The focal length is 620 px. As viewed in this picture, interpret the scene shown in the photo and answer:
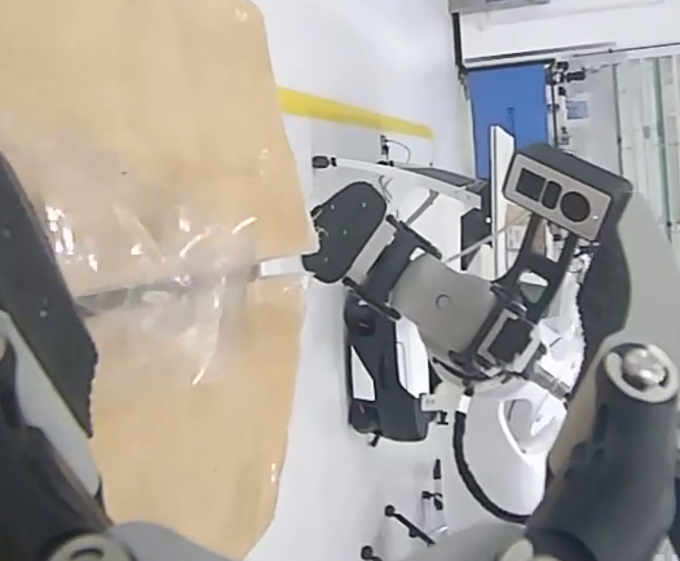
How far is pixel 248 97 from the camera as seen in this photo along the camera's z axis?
0.26m

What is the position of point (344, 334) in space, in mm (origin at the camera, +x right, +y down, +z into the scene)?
(24, 235, 2903)

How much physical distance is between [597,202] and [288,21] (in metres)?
2.23

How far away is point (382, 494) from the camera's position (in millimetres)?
3510

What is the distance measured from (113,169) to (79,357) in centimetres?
8.3

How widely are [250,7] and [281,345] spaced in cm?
16.3

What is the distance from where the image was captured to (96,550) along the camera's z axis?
0.220 feet

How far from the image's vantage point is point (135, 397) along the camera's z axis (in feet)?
0.62

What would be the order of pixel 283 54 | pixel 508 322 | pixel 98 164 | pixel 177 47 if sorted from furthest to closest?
1. pixel 283 54
2. pixel 508 322
3. pixel 177 47
4. pixel 98 164

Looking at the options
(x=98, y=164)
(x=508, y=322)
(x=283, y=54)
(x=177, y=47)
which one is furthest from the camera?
(x=283, y=54)

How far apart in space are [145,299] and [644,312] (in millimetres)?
136

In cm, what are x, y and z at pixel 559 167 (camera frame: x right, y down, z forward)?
(12.8, -6.6, 35.7)

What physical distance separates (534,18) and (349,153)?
10.897 ft

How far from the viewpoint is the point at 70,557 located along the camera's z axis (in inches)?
2.58

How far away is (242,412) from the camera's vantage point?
26.9cm

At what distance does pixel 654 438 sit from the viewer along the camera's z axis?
0.261ft

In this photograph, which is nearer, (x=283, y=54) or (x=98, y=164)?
(x=98, y=164)

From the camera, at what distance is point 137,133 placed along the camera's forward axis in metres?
0.18

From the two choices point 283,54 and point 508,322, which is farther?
point 283,54

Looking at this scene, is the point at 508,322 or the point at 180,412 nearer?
the point at 180,412

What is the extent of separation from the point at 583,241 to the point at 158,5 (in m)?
0.28

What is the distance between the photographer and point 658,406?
82 millimetres

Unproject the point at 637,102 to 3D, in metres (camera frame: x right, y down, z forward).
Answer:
(3.291, -1.948, 6.658)
